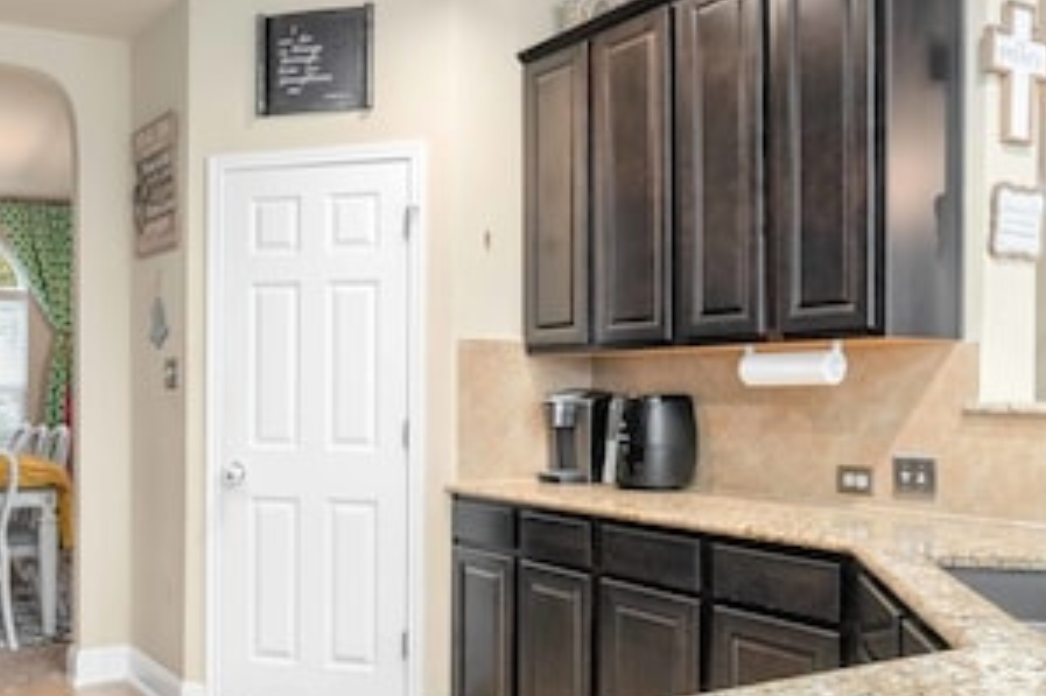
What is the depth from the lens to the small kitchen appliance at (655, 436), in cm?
356.6
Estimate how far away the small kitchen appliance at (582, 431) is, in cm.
374.2
